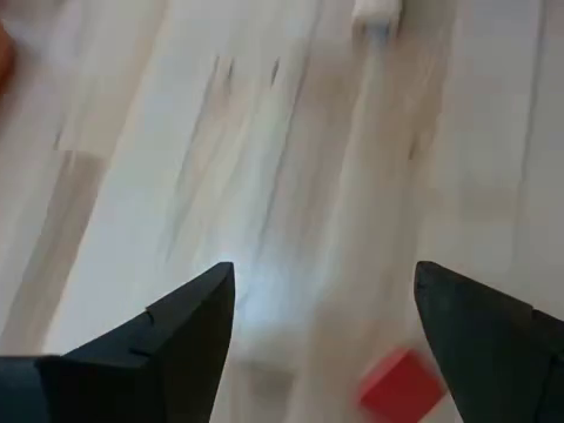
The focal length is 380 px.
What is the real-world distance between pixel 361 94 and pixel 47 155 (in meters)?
0.187

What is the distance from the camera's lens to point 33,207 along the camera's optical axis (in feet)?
0.722

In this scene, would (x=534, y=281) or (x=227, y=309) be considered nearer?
(x=227, y=309)

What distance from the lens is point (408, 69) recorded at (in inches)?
8.23

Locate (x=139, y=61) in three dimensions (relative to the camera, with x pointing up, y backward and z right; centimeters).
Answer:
(9.2, -23.6, -8.8)

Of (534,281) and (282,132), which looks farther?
(282,132)

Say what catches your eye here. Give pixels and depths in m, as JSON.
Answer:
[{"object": "red block", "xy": [401, 385], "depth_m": 0.169}]

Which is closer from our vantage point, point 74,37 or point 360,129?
point 360,129

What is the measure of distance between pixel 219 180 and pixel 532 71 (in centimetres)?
17.8

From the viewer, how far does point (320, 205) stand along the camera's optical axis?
19.7cm

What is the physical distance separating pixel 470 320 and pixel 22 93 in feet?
0.914

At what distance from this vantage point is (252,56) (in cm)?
22.5

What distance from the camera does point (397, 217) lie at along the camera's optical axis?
189mm

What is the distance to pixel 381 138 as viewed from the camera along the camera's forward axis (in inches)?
7.93

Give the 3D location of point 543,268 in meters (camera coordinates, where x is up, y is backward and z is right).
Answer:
(-0.027, -0.174, 0.122)

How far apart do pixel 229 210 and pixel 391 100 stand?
10.6cm

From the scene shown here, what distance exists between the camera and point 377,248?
18.7cm

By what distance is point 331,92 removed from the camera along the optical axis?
0.696 feet
